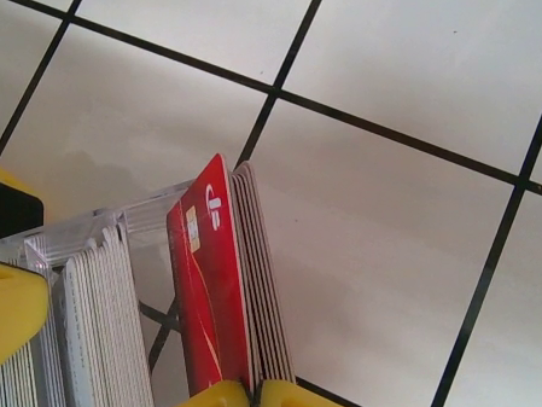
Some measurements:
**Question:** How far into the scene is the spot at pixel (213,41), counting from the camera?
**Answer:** 20.3 centimeters

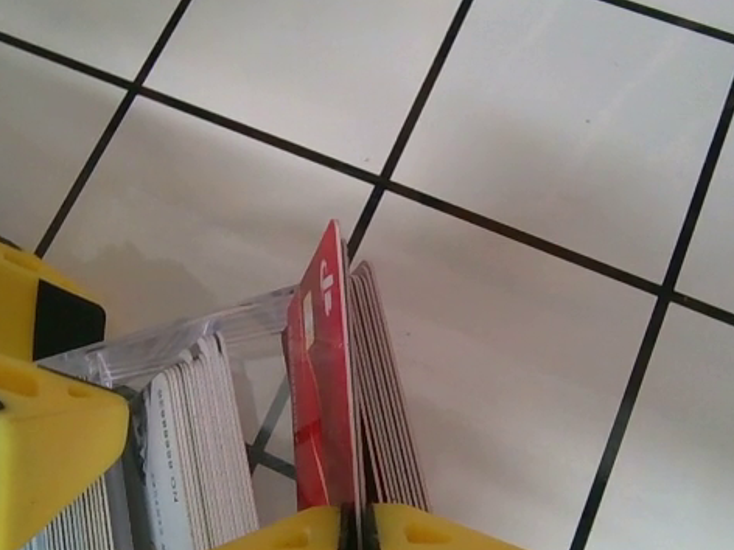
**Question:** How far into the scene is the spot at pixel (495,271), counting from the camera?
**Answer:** 20.4 centimeters

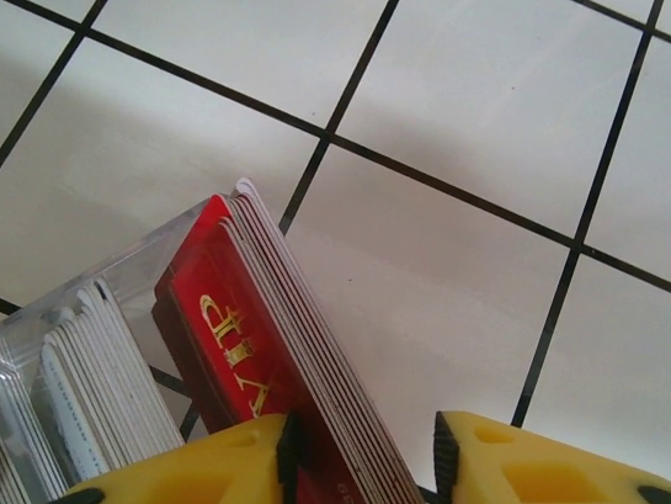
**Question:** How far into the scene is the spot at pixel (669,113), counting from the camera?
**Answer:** 18.6 centimeters

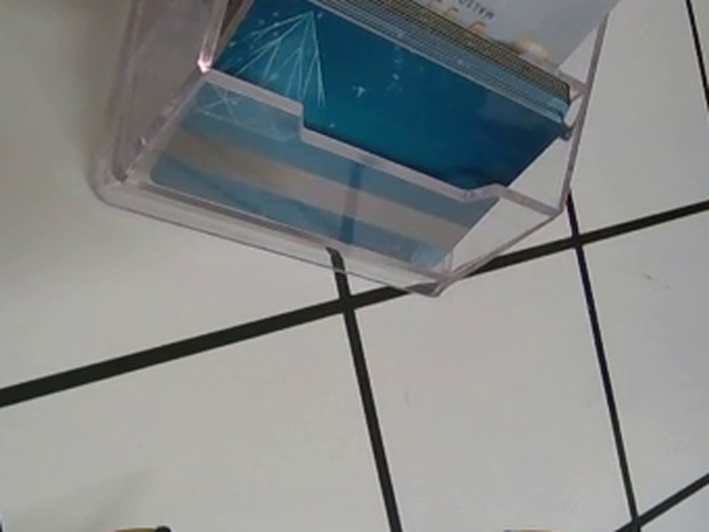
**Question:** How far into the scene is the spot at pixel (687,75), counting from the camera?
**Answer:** 33.4 centimeters

